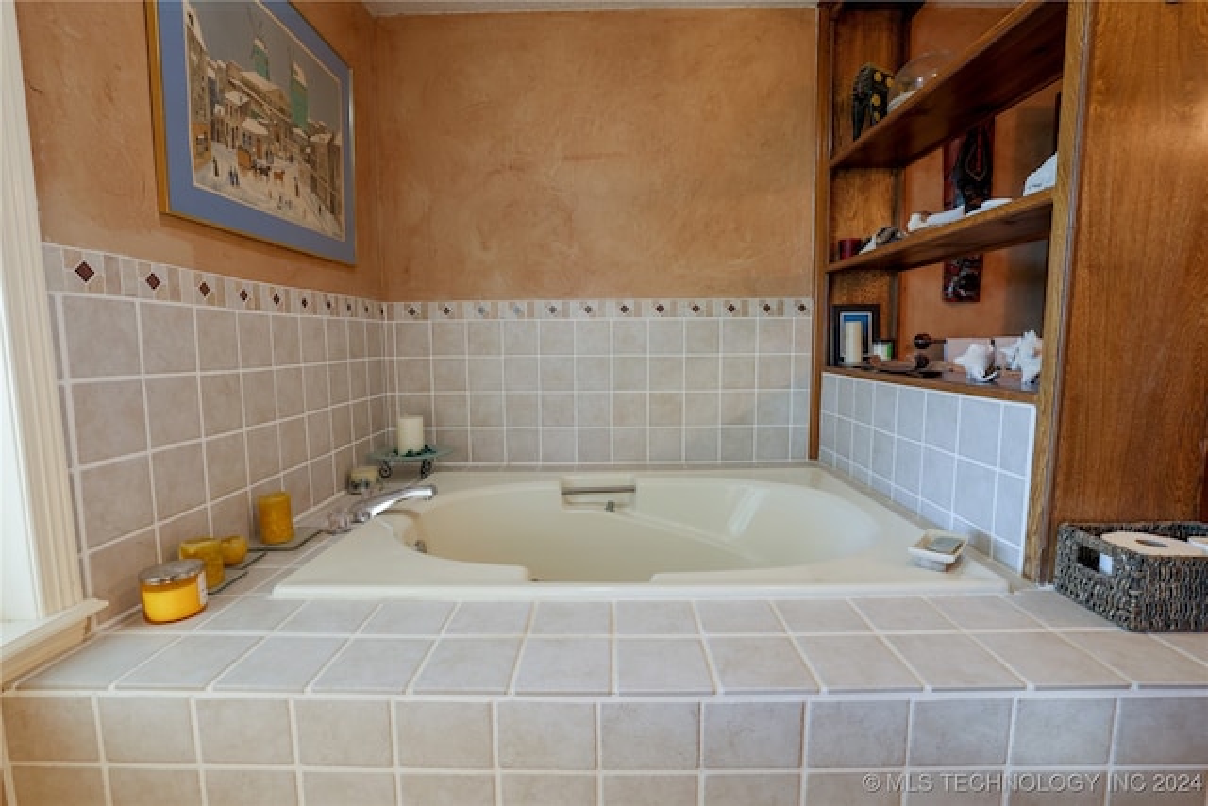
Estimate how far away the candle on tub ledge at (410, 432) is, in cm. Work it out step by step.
Endpoints: (410, 414), (410, 453)
Real size ≈ 12.6 cm
Apparent size = 453 − 414 = 39 px
Focal length ≈ 510 px
Distance from the camera = focal length × real size / apparent size = 510 × 12.6 / 39 = 164.8 cm
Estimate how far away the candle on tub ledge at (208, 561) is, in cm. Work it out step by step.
Endpoints: (210, 537), (210, 591)
Real size ≈ 9.7 cm
Apparent size = 591 − 537 = 54 px
Distance from the camera = focal length × real size / apparent size = 510 × 9.7 / 54 = 91.6 cm
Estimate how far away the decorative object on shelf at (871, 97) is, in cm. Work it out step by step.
Endpoints: (870, 64), (856, 139)
Real size ≈ 22.8 cm
Apparent size = √((870 − 856)² + (139 − 64)²) = 76 px
Distance from the camera = focal length × real size / apparent size = 510 × 22.8 / 76 = 153.0 cm
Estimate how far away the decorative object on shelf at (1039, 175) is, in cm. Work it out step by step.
Endpoints: (1022, 194), (1057, 162)
Real size ≈ 8.4 cm
Apparent size = √((1057 − 1022)² + (194 − 162)²) = 47 px
Distance from the camera = focal length × real size / apparent size = 510 × 8.4 / 47 = 91.1 cm
